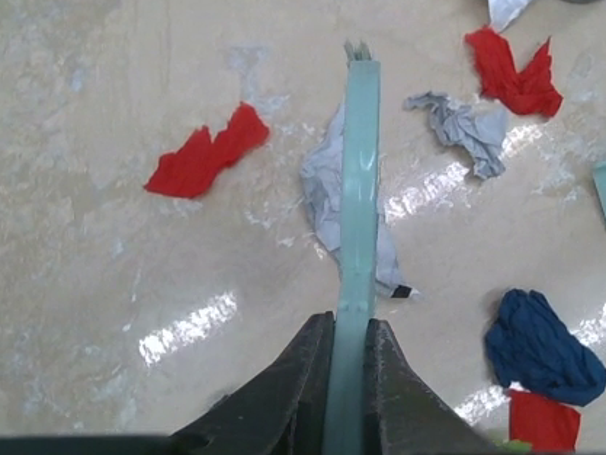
The dark blue scrap at (532, 348), when compared with the red scrap at (186, 173) in the photo, sits on the right.
In image terms, the vertical direction the dark blue scrap at (532, 348) must move to reach the red scrap at (186, 173) is up.
